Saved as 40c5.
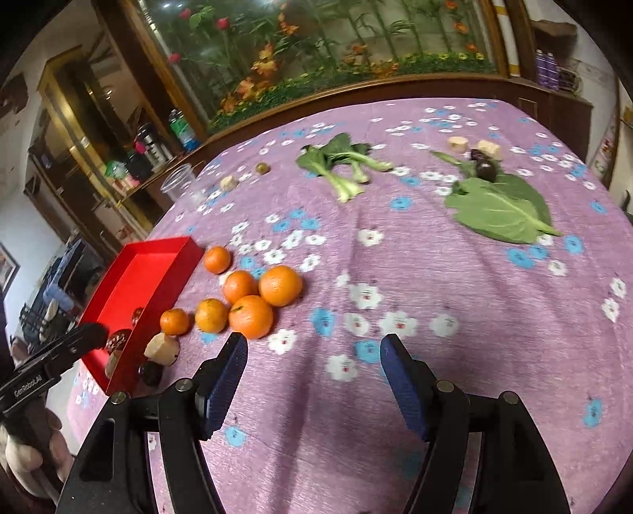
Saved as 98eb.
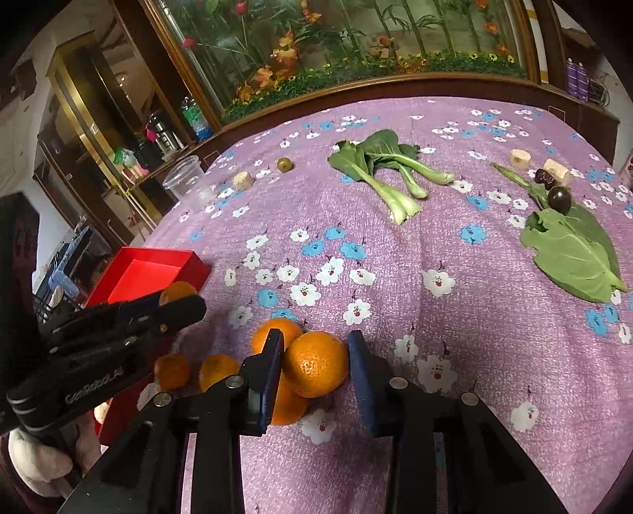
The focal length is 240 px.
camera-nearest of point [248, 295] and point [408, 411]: point [408, 411]
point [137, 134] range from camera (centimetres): 143.4
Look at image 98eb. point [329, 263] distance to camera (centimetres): 19.9
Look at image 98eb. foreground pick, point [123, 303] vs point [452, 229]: point [123, 303]
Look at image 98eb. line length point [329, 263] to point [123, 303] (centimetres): 16.5
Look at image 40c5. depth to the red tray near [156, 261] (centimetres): 35.3
